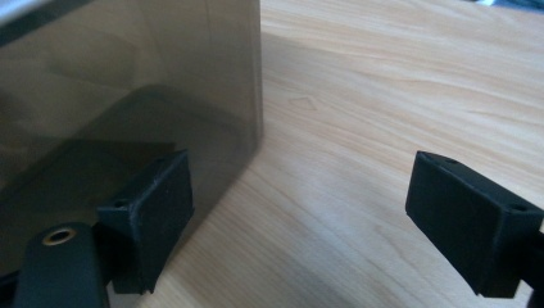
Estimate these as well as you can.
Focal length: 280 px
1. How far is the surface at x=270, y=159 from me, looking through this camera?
about 0.169 m
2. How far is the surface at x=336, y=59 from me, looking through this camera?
about 0.221 m
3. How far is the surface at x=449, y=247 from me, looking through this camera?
about 0.078 m
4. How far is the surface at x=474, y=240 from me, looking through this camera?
about 0.070 m
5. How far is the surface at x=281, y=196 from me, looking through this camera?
about 0.154 m
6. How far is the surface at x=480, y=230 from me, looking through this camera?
about 0.068 m
